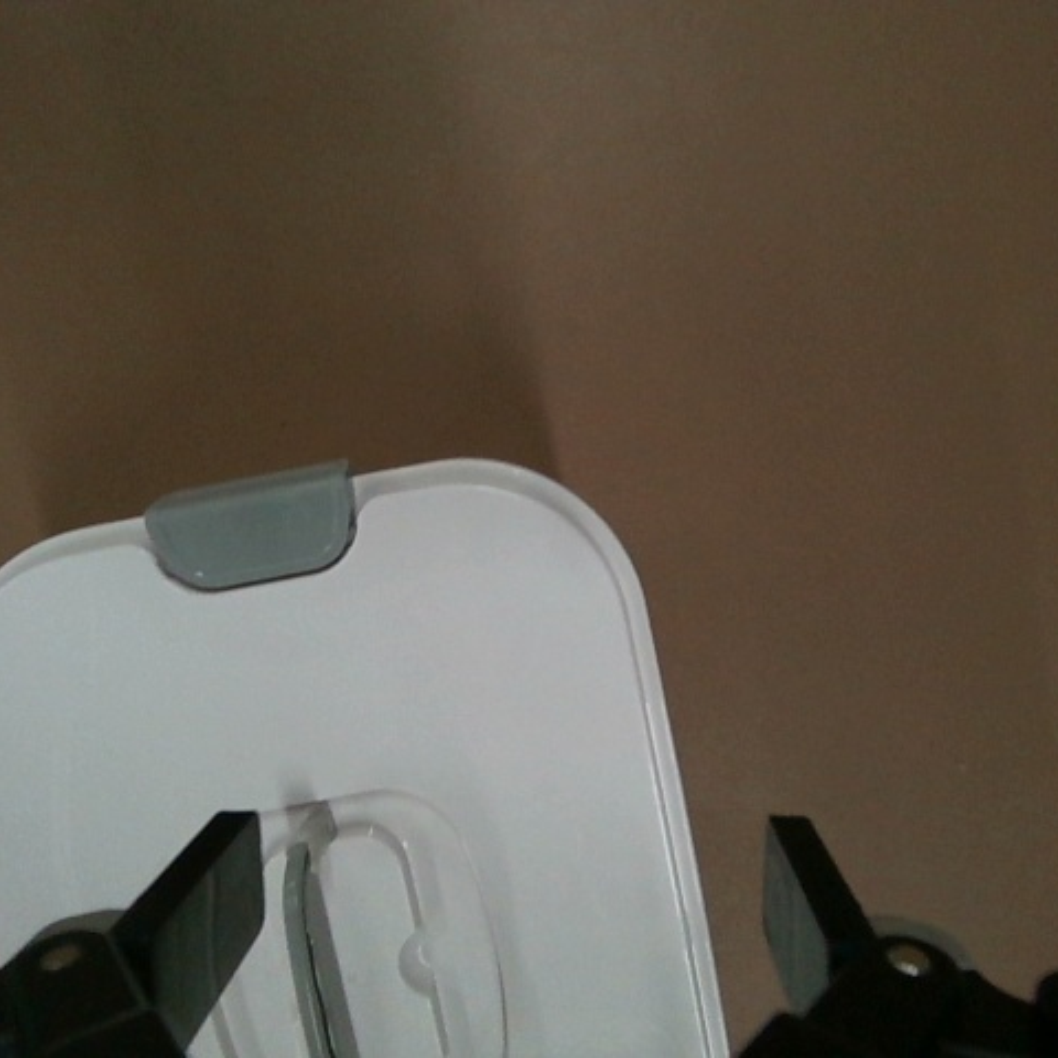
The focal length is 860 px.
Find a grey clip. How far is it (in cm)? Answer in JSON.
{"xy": [274, 527], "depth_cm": 26.9}
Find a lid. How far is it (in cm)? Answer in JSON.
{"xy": [455, 688], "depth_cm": 27.8}
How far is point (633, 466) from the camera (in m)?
0.43
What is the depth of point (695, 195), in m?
0.42
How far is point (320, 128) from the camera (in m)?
0.41
